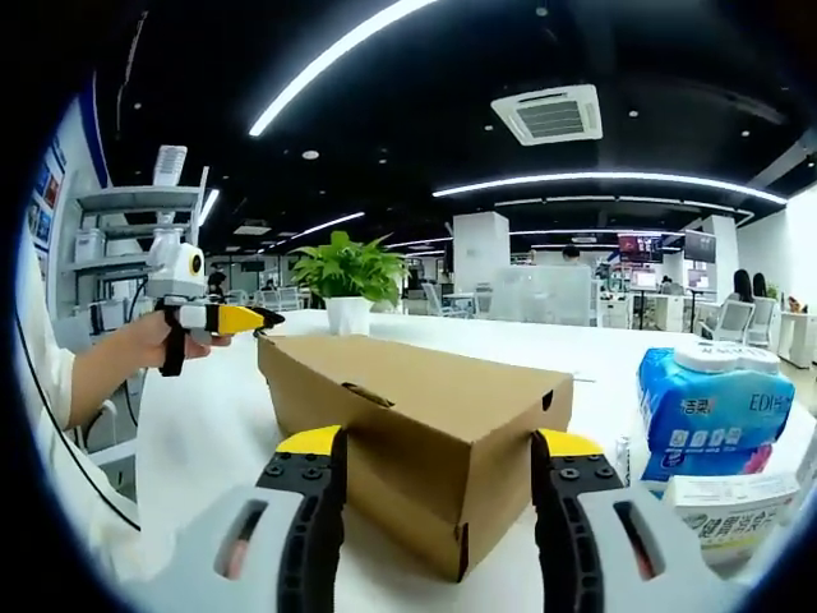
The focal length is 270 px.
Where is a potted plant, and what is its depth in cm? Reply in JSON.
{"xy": [350, 273], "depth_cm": 76.9}
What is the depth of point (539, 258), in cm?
545.2
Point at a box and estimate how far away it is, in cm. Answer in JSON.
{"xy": [441, 424], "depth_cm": 9.4}
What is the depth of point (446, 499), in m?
0.089
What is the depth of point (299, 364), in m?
0.178
